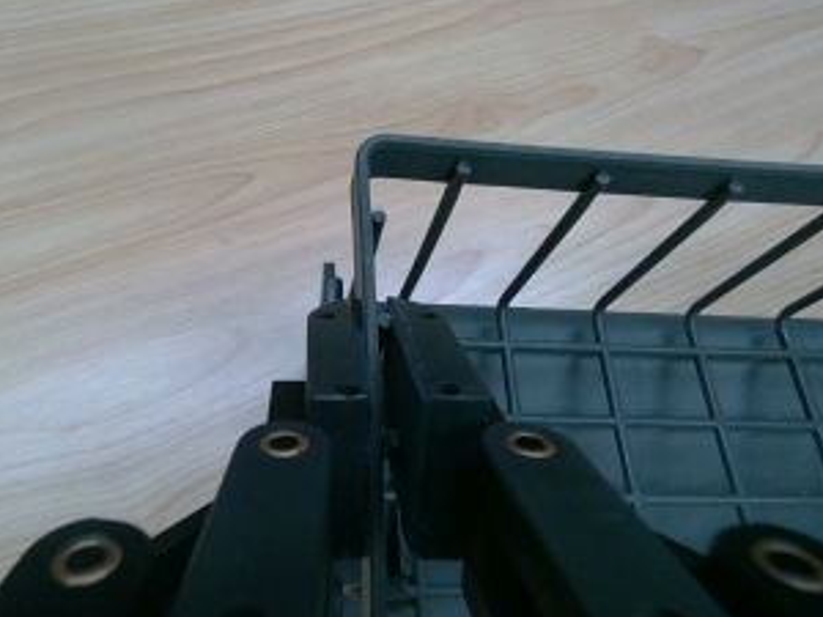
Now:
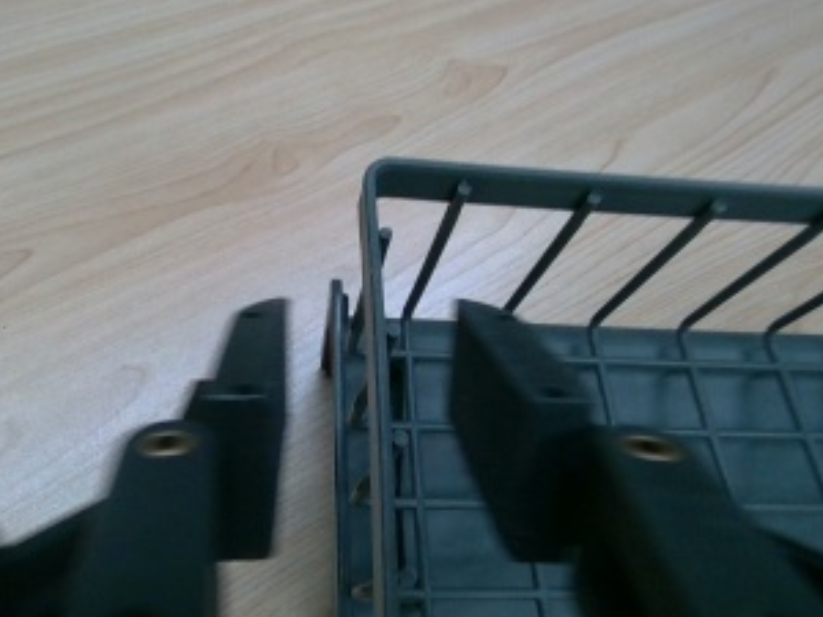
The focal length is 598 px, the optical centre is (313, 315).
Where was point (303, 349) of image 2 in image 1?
hidden
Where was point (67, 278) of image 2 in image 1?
[286, 204]
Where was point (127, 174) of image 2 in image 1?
[339, 114]
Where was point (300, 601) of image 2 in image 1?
hidden
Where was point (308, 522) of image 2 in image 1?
hidden
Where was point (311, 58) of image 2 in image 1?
[510, 22]
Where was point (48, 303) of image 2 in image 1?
[269, 224]
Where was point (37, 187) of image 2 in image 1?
[255, 117]
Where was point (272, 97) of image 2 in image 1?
[474, 55]
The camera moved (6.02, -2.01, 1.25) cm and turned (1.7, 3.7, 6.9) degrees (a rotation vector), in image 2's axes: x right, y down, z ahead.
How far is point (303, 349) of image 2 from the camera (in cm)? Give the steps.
Match in image 1: hidden, so can't triangulate
Depth ≈ 21.1 cm
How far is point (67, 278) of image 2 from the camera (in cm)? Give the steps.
Match in image 1: (286, 204)
Lens distortion: small
Without the rotation = (286, 204) rotated by (-1.7, -3.7, -6.9) degrees = (235, 228)
Parallax in x = 235 - 67 = 168 px
Pixels from centre = 235 - 313 = -78 px
Depth = (focal length * move right - pixels from centre * move ahead) / parallax = (598 * 6.02 - (-78) * 1.25) / 168 = (3599.96 - (-97.5)) / 168 = 3697.46 / 168 = 22.0 cm
